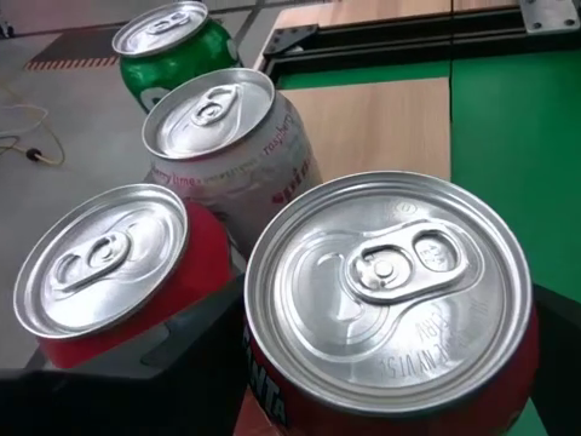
Am I to the right of the red can at 102,279, meaning I should slide left? (yes/no)

Yes

Sideways, where's the pink-and-white can at 228,121 compared to the fingertips?

5.5 centimeters left

Find the left/right offset of the green can at 179,44 relative to the tips of the gripper.

9.5 centimeters left

From the fingertips, how far forward (along the gripper axis) is the pink-and-white can at 228,121?

Approximately 5.5 centimeters

Please tell me how far I should go up or down in the gripper frame to center on the red can at 102,279.

0.3 centimeters up

In the gripper's camera frame: up or down to point at the green can at 179,44?

Up

